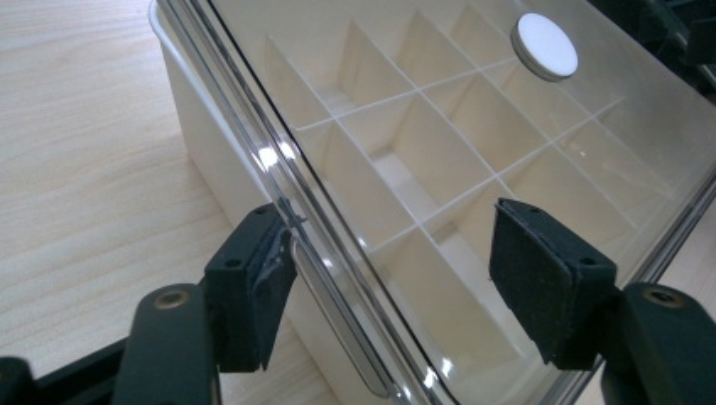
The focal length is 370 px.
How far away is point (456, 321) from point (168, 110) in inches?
7.41

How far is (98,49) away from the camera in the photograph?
214mm

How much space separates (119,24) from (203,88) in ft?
0.618

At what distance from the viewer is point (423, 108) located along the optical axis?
0.202 meters

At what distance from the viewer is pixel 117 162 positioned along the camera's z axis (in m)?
0.182

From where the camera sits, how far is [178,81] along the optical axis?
13.2 centimetres

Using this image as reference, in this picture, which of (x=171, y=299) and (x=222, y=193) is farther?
(x=222, y=193)

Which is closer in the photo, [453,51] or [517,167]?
[517,167]

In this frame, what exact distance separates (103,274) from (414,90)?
173 mm

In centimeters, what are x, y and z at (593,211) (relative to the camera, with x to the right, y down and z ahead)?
(13.7, 0.6, 21.0)

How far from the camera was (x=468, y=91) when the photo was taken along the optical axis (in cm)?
23.7

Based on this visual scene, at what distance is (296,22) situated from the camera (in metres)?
0.194

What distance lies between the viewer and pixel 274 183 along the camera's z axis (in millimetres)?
88

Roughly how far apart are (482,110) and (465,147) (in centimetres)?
6.1

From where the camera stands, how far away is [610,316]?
0.221 ft

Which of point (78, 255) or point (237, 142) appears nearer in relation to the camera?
point (237, 142)

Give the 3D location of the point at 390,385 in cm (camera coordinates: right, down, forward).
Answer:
(0.7, 3.6, 7.1)

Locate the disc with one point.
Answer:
(546, 46)
